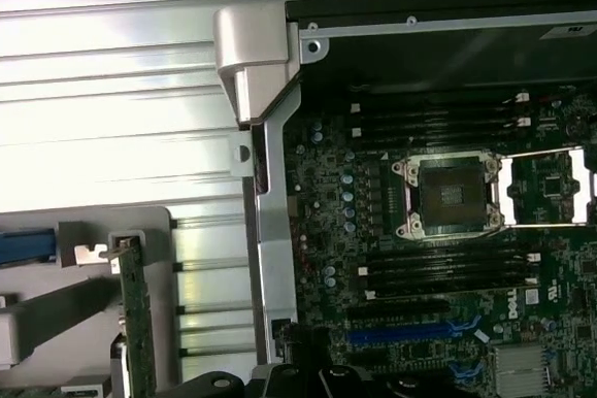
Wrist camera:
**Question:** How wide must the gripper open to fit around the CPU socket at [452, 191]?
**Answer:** 8.0 cm

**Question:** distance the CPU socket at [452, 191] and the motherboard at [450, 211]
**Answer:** 1.8 cm

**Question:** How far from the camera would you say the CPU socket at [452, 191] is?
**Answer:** 35.3 cm

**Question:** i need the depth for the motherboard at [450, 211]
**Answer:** 35.3 cm

